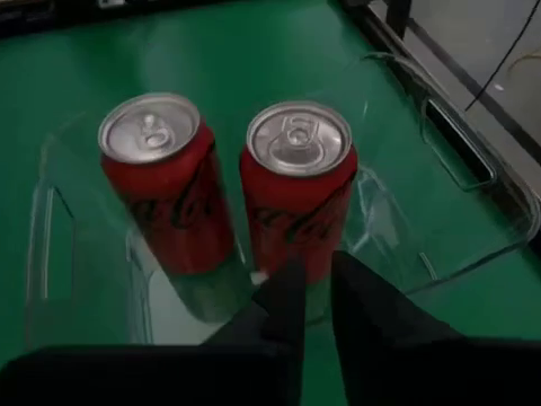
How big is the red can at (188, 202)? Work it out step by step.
Real span ~ 12.4 cm
Edge pixels: (127, 100), (222, 260)
Span in pixels = sqrt((222 - 127)**2 + (260 - 100)**2) = 186 px
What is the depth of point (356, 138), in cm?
36.5
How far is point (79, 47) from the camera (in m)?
0.480
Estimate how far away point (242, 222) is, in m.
0.310
